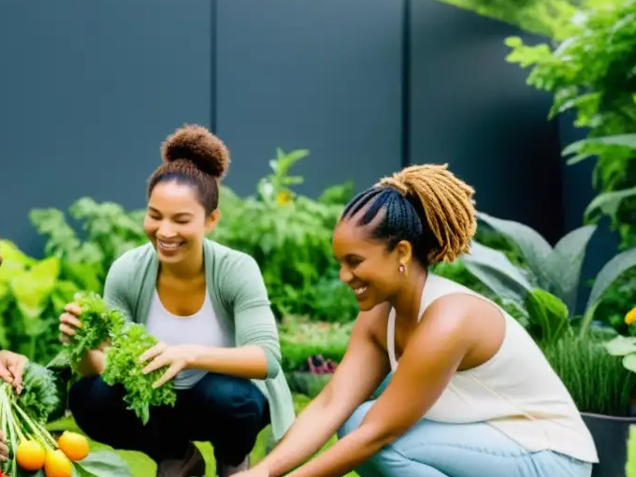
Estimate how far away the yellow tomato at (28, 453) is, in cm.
218.0
